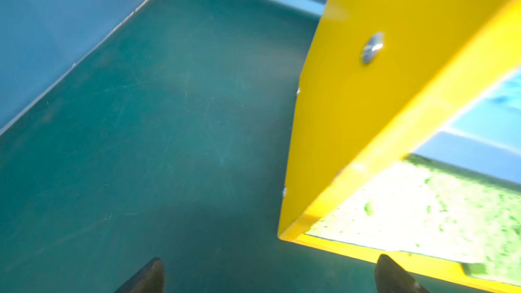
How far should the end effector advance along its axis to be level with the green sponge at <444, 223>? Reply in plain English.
Still 6.1 cm.

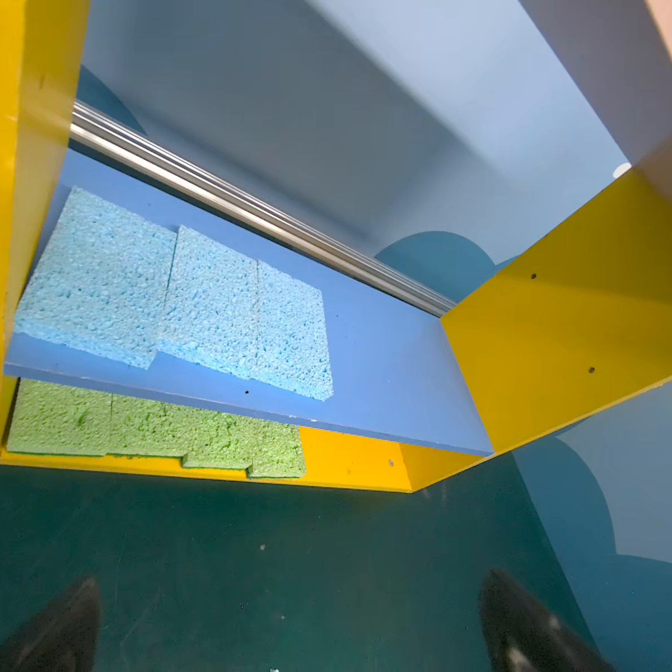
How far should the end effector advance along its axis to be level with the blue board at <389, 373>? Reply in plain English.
Still 29.7 cm.

